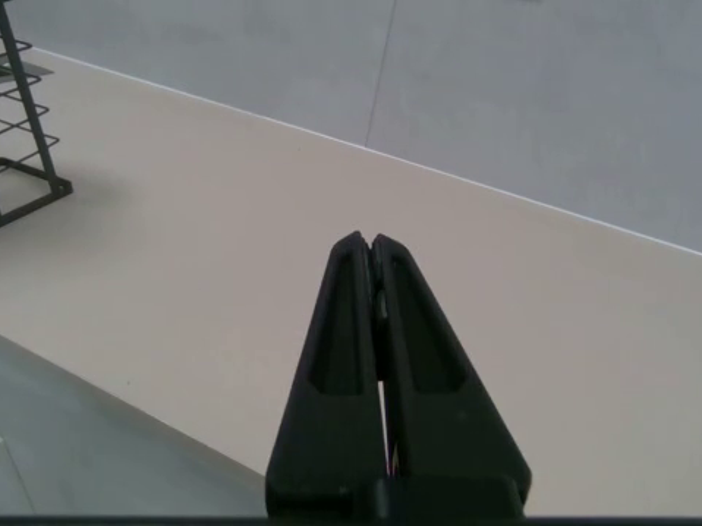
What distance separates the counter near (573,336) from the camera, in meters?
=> About 0.473 meters
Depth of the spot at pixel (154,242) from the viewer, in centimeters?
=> About 49.1 centimeters
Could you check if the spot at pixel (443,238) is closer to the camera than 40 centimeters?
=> Nope
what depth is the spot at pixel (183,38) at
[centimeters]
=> About 84.3 centimeters
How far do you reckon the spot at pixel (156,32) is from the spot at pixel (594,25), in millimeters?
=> About 725 millimeters
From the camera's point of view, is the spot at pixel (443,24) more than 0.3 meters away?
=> Yep
